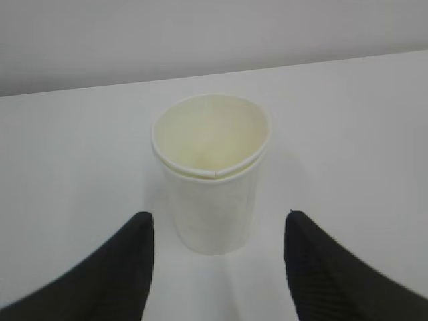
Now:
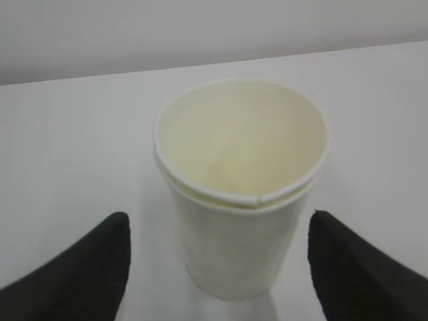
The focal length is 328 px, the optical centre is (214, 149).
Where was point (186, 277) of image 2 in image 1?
[179, 240]
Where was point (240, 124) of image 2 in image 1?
[217, 124]
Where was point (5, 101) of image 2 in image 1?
[33, 107]
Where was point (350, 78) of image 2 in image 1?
[325, 83]
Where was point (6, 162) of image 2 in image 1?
[38, 157]
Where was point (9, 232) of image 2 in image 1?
[44, 209]
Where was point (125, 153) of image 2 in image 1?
[132, 149]
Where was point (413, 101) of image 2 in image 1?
[376, 103]
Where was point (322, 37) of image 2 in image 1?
[305, 46]
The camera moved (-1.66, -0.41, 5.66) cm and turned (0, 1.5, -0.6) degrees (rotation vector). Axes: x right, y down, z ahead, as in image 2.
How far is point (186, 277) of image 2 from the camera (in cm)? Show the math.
In image 1: (179, 240)
Lens distortion: small
Without the rotation = (179, 240) rotated by (0, -1.5, 0.6) degrees = (169, 240)
Parallax in y = 240 - 277 = -37 px
Pixels from centre = 240 - 149 = 91 px
Depth = (focal length * move down - pixels from centre * move ahead) / parallax = (328 * (-0.41) - 91 * 5.66) / (-37) = (-134.48 - 515.06) / (-37) = -649.54 / (-37) = 17.6 cm
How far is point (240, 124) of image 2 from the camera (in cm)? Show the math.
In image 1: (217, 124)
Lens distortion: small
Without the rotation = (217, 124) rotated by (0, -1.5, 0.6) degrees = (209, 124)
Parallax in x = 209 - 240 = -31 px
Pixels from centre = 209 - 214 = -5 px
Depth = (focal length * move right - pixels from centre * move ahead) / parallax = (328 * (-1.66) - (-5) * 5.66) / (-31) = (-544.48 - (-28.3)) / (-31) = -516.18 / (-31) = 16.7 cm
